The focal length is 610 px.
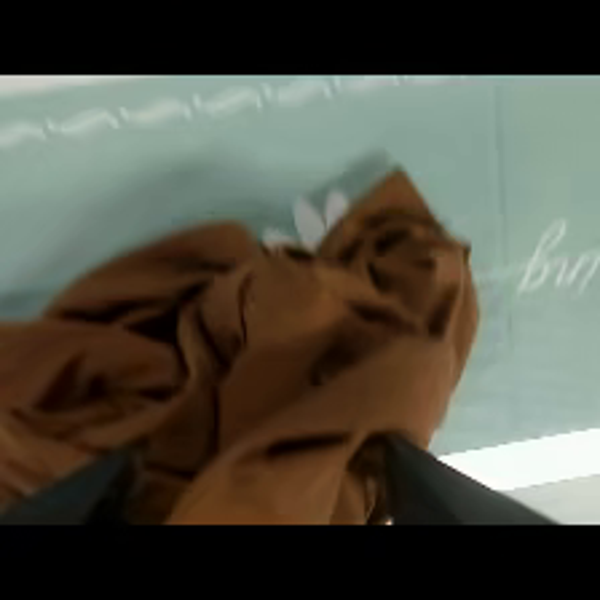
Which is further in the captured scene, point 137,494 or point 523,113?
point 523,113

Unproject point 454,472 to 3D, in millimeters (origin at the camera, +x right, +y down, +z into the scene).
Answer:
(52, 37, 164)

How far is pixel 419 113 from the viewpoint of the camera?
0.337 meters

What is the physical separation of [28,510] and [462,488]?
102 mm

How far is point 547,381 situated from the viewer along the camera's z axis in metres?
0.389

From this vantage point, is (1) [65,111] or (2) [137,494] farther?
(1) [65,111]

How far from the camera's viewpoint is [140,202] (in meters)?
0.330

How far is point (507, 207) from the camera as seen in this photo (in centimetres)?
35.7

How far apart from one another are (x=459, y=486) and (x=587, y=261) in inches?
10.90

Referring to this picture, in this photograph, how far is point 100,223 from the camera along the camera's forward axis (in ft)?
1.080

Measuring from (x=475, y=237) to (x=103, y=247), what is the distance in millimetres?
212

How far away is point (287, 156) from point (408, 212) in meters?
0.073

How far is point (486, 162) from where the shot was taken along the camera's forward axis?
349 millimetres

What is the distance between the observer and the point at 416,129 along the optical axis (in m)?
0.339

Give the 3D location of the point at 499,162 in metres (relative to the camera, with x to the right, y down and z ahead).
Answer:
(0.136, -0.098, 0.350)

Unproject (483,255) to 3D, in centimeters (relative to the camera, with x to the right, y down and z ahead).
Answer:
(13.1, -4.6, 36.2)

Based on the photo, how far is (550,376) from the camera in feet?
1.274

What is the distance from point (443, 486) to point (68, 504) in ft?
0.297

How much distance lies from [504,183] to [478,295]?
0.066 metres

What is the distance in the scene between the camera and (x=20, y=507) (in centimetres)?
13.8

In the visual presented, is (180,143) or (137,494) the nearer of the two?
(137,494)
